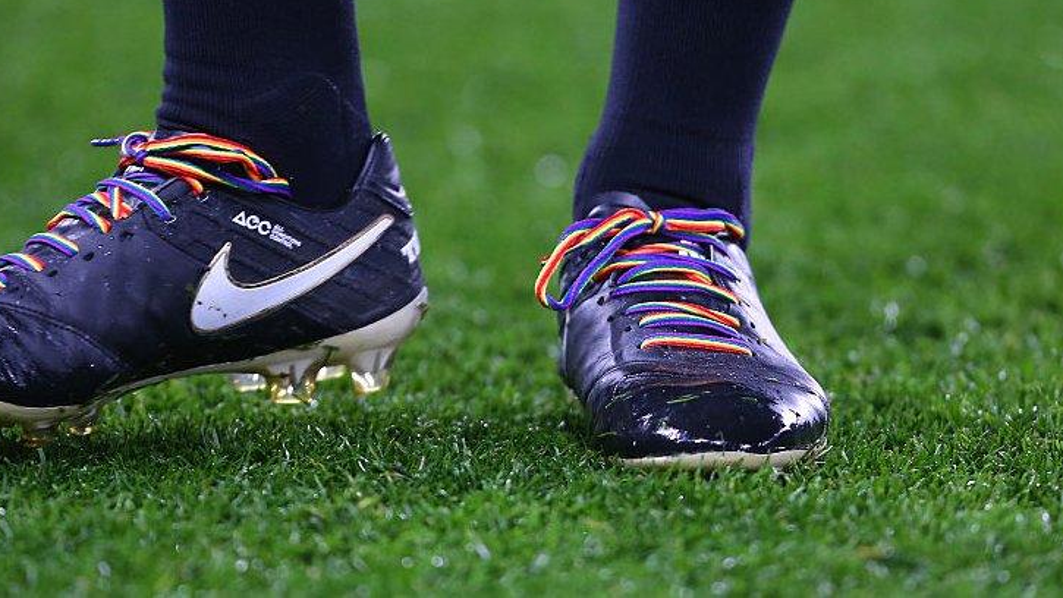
Range to the boot sole near (82, 416), in centimeters? A rough figure will do.
=> About 104 centimeters
Depth of the surface at (789, 395) from the viewer, in centimeters? A rough figure will do.
=> About 102 centimeters
Camera-to-surface at (207, 273) range, in centimeters? A rough figure will do.
=> About 104 centimeters
What depth would a depth sensor at the camera report for the surface at (120, 257), in centimeters? A rough figure will do.
=> About 103 centimeters
what is distance of the nike swoosh logo near (273, 290) to the camera
I need it in centimeters. A rough figure will do.
=> About 105 centimeters
